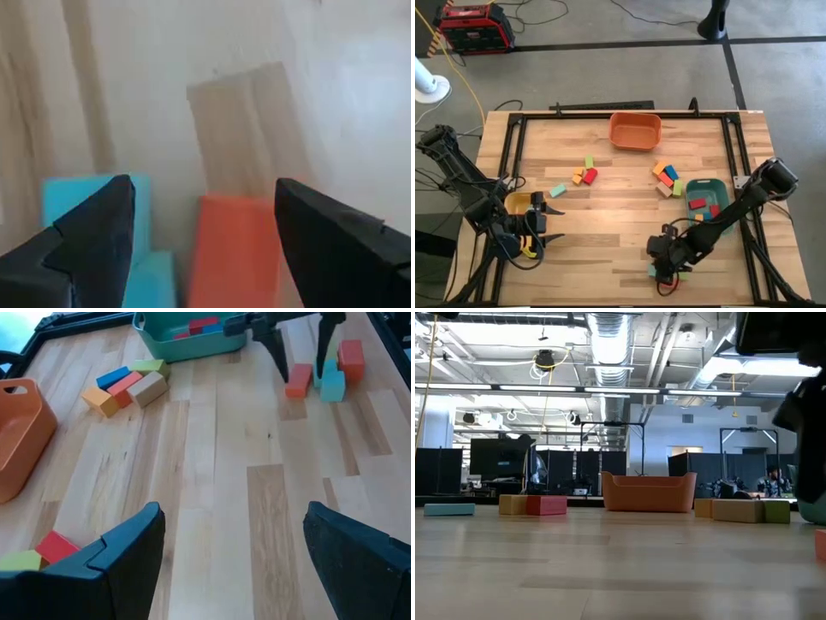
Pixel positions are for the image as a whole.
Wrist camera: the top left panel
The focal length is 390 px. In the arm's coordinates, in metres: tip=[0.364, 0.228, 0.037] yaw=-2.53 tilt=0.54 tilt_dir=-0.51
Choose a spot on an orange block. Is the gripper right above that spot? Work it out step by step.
Orange block: at (231, 255)
Going straight down, the gripper lands at: (223, 187)
Gap right in the image ≈ 0.004 m
Gap up in the image ≈ -0.021 m
Image right, in the arm's axes = (cos(yaw), sin(yaw)) = (cos(-2.53), sin(-2.53)) = (-0.819, -0.574)
Image up, in the arm's axes = (-sin(yaw), cos(yaw)) = (0.574, -0.819)
Move = gap right × image right + gap up × image up = 0.004 × (-0.819, -0.574) + (-0.021) × (0.574, -0.819) = (-0.015, 0.015) m
Goal = tip + move = (0.364, 0.228) + (-0.015, 0.015) = (0.349, 0.243) m
Distance to move = √((-0.015)² + 0.015²) = 0.021 m
Lined up (within 0.02 m)? 0.021 ≥ 0.02, so no
